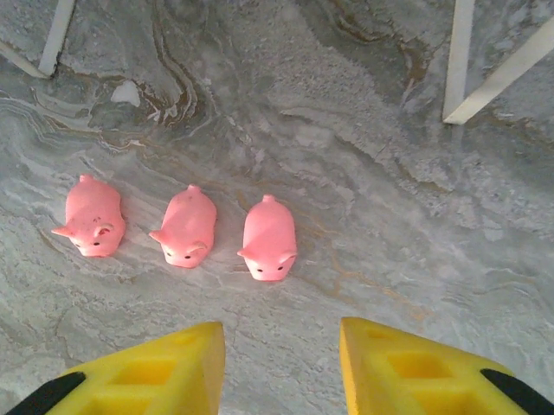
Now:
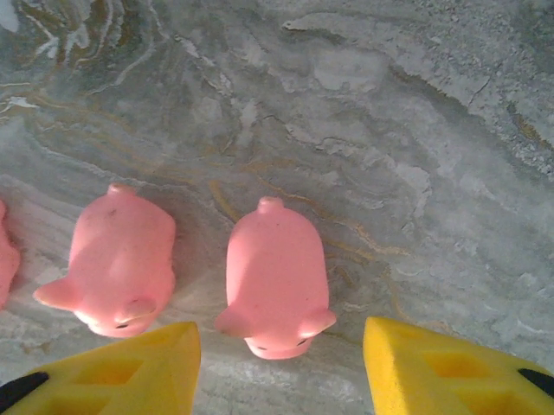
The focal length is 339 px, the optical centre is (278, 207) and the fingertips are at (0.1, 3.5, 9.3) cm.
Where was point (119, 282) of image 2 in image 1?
[190, 232]
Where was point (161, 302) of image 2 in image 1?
[207, 248]
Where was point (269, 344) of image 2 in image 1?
[264, 268]
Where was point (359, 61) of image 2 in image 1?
[319, 132]
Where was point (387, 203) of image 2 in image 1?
[331, 206]
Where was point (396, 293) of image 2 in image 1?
[334, 255]
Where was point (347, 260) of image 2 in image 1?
[308, 236]
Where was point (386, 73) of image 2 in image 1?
[333, 139]
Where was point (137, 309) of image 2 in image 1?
[198, 246]
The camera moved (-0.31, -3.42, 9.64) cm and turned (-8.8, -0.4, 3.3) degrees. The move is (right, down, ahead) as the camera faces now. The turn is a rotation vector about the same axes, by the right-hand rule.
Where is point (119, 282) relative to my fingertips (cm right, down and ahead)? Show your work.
Same point in image 1: (190, 232)
Lens distortion: small
With the camera's turn undone = (190, 232) rotated by (8.8, 0.4, -3.3) degrees = (193, 185)
Parallax in y = 185 - 282 = -97 px
Pixels from centre = 185 - 207 = -22 px
Depth = (focal length × move down - pixels from centre × move ahead) / parallax = (339 × (-3.42) - (-22) × 9.64) / (-97) = (-1159.38 - (-212.08)) / (-97) = -947.3 / (-97) = 9.8 cm
Right of the camera = (x - centre x) × depth / focal length = (119 - 278) × 9.8 / 339 = -4.6 cm
Down from the camera = (y - centre y) × depth / focal length = (282 - 207) × 9.8 / 339 = 2.2 cm
Offset = (right, down, depth) - fingertips = (-4.6, 2.2, 9.8) - (0.1, 3.5, 9.3) = (-4.7, -1.3, 0.5) cm
Would the fingertips close on that exact spot? maybe
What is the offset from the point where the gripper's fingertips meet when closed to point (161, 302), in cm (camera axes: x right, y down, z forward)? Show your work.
Same point in image 1: (207, 248)
Lens distortion: small
With the camera's turn undone = (207, 248) rotated by (8.8, 0.4, -3.3) degrees = (211, 200)
Parallax in y = 200 - 302 = -102 px
Pixels from centre = 200 - 207 = -7 px
Depth = (focal length × move down - pixels from centre × move ahead) / parallax = (339 × (-3.42) - (-7) × 9.64) / (-102) = (-1159.38 - (-67.48)) / (-102) = -1091.9 / (-102) = 10.7 cm
Right of the camera = (x - centre x) × depth / focal length = (161 - 278) × 10.7 / 339 = -3.7 cm
Down from the camera = (y - centre y) × depth / focal length = (302 - 207) × 10.7 / 339 = 3.0 cm
Offset = (right, down, depth) - fingertips = (-3.7, 3.0, 10.7) - (0.1, 3.5, 9.3) = (-3.8, -0.5, 1.4) cm
Would the fingertips close on that exact spot? maybe
